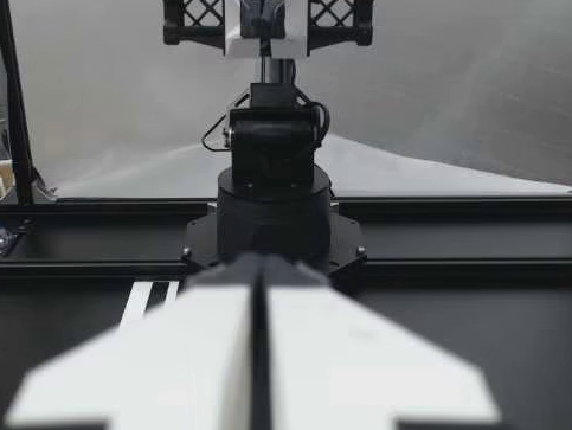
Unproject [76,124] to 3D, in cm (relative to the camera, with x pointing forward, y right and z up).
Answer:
(103.2, -28.8, 12.4)

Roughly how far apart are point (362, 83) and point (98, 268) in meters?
0.49

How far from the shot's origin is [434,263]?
77.5cm

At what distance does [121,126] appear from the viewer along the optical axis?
3.431ft

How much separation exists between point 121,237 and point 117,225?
0.04m

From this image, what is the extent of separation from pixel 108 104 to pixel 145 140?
70 millimetres

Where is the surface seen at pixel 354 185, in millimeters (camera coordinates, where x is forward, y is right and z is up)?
(1041, 94, 40)

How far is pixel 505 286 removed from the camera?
0.77m

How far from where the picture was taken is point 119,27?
3.242 ft

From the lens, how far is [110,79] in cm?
101.6

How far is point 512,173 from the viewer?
3.642 ft

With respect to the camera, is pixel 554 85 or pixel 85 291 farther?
pixel 554 85

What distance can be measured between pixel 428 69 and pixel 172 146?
37.1 centimetres

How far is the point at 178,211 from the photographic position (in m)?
0.93

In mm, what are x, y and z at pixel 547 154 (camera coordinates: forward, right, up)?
(1089, 370, 85)

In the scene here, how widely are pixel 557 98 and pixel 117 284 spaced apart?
659mm

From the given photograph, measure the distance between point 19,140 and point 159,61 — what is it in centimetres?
21.2

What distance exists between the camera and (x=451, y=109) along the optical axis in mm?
1081

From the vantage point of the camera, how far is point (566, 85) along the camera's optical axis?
1.05 m

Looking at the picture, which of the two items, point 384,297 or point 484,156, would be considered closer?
point 384,297
